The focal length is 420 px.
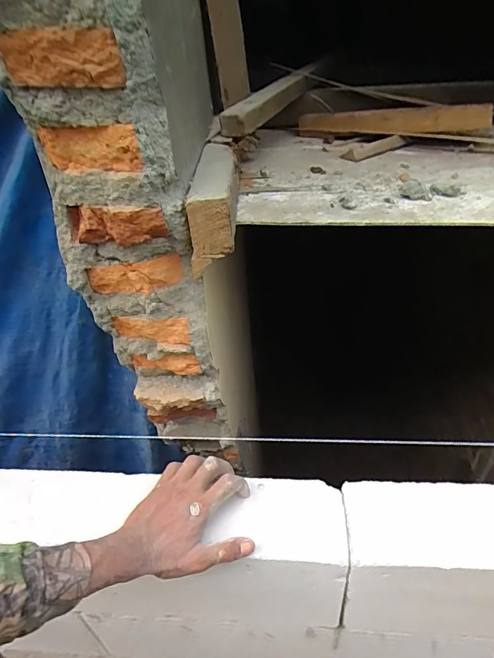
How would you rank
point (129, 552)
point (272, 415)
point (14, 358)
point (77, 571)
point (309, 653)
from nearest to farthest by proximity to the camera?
point (77, 571), point (129, 552), point (309, 653), point (14, 358), point (272, 415)

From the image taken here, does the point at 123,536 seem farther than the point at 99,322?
No

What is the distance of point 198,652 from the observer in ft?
2.23

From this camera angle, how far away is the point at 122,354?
57.6 centimetres

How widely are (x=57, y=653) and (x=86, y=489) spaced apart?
434 mm

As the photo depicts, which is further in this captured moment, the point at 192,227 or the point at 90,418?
the point at 90,418

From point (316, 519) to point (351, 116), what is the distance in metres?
0.69

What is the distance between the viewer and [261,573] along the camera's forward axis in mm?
482

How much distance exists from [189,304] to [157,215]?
124mm

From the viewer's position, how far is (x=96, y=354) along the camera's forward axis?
3.409 feet

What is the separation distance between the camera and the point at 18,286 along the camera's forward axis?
92.5cm

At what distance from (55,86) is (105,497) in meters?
0.45

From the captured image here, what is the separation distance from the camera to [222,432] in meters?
0.73

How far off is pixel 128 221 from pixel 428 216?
0.34 metres

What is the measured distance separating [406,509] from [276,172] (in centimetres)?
48.6

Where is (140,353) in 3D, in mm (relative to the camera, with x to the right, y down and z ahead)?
(-137, 31, 545)

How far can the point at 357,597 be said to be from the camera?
0.51m

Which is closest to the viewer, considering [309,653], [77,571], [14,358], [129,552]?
[77,571]

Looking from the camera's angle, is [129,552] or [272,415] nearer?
[129,552]

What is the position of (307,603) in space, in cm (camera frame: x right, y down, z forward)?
(7.5, 34.4, 53.0)

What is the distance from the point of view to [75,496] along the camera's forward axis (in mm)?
536

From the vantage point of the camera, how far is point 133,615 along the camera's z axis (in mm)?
599

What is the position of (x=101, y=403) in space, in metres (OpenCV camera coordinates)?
(-0.389, 0.199, 1.137)
